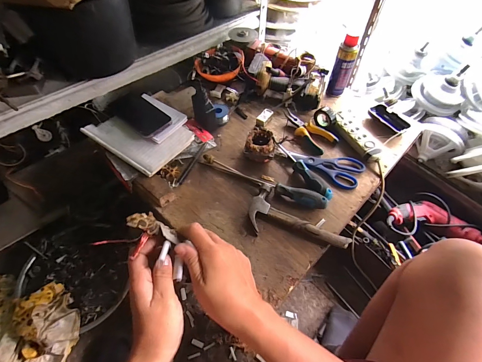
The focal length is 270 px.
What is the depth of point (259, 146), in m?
0.622
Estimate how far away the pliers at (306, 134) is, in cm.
69.3
